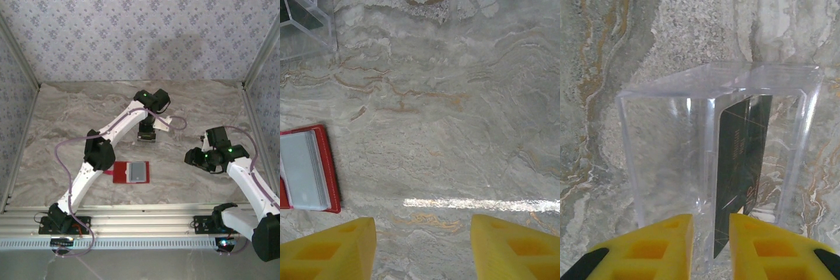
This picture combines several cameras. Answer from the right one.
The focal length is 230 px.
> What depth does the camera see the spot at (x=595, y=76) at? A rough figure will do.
roughly 0.15 metres
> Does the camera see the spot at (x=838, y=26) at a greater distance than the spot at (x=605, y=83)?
no
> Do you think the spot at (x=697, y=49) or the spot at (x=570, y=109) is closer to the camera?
the spot at (x=697, y=49)
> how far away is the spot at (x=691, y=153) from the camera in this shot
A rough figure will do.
roughly 0.16 metres
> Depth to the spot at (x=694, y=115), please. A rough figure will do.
roughly 0.15 metres
